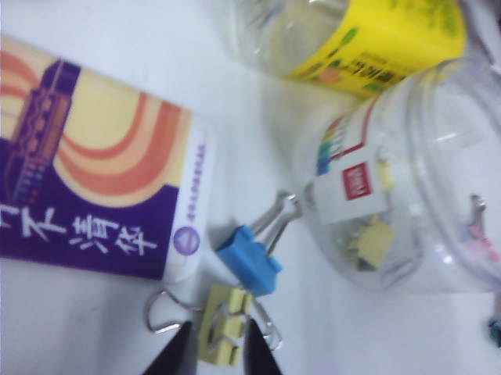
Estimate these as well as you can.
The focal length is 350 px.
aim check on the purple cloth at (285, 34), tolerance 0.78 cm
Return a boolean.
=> This photo doesn't show any purple cloth.
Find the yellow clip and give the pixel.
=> (222, 326)
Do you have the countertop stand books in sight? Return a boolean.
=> False
